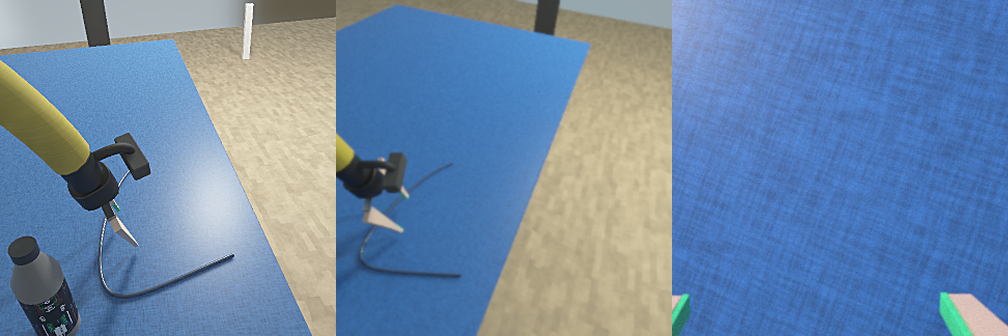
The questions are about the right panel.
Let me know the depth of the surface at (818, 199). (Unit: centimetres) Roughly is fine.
approximately 17 cm
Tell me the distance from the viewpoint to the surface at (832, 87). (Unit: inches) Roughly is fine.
approximately 7 in
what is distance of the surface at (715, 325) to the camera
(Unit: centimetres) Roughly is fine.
approximately 18 cm
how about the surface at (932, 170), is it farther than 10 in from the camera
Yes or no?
no
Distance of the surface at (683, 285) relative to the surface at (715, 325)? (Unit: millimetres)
approximately 18 mm
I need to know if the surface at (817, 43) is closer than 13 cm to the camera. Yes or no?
no
